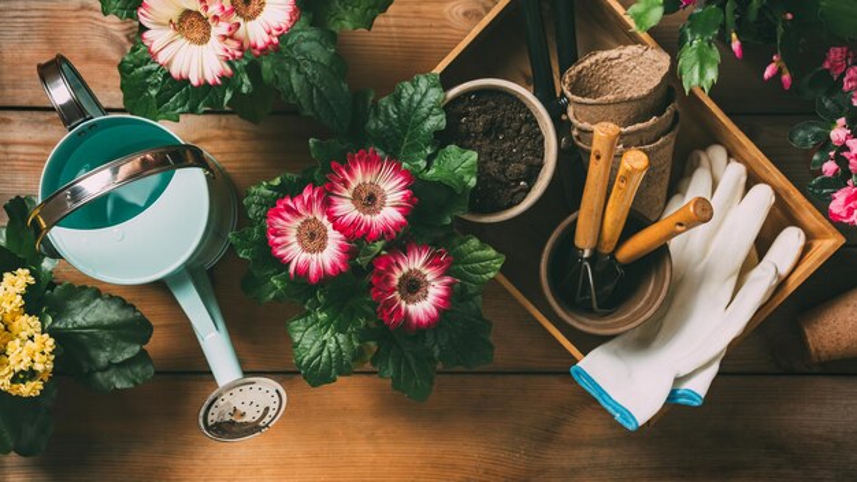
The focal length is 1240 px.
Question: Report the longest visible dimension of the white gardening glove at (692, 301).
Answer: ~0.231 m

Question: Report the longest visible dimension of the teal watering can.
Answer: ~0.343 m

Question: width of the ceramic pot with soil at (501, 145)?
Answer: ~0.113 m

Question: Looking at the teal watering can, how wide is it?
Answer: ~0.140 m

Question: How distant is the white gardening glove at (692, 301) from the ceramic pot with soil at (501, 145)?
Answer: ~0.208 m

